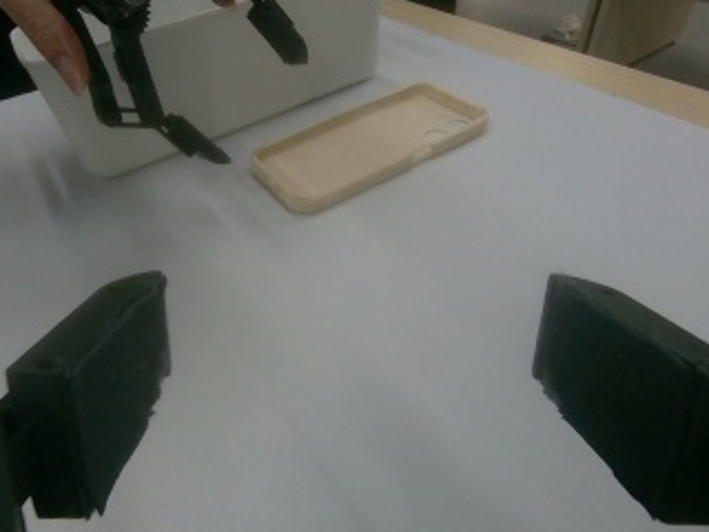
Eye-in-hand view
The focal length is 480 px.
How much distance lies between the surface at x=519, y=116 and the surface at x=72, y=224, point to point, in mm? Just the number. 335
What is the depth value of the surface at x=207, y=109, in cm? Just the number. 35.6
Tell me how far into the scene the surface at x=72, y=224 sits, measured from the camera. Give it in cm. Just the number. 31.1
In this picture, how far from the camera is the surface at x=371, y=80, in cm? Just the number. 43.2
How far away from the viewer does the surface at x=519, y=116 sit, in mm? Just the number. 379
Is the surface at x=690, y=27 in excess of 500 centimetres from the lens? no
